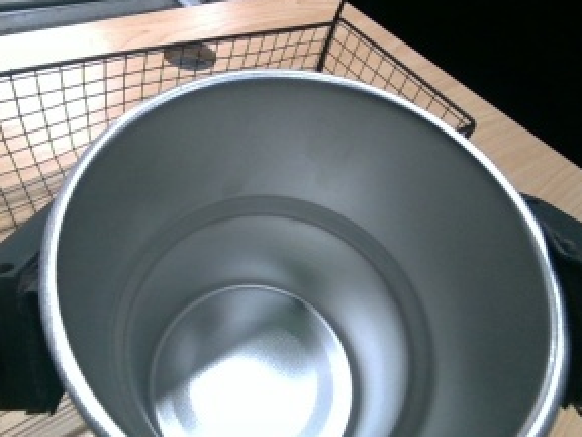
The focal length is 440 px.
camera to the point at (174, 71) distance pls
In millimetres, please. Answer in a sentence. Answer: The camera sees the point at (174, 71) at a depth of 391 millimeters.
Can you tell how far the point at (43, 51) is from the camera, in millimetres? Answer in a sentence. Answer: Seen from the camera, the point at (43, 51) lies at a depth of 367 millimeters.
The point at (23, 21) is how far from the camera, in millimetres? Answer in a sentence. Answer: From where the picture was taken, the point at (23, 21) is about 1405 millimeters away.
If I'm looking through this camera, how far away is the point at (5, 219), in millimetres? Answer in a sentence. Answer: The point at (5, 219) lies at roughly 256 millimeters from the camera.
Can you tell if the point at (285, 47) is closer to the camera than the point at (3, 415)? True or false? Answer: false
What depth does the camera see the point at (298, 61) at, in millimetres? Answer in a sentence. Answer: The point at (298, 61) is at a depth of 439 millimeters.
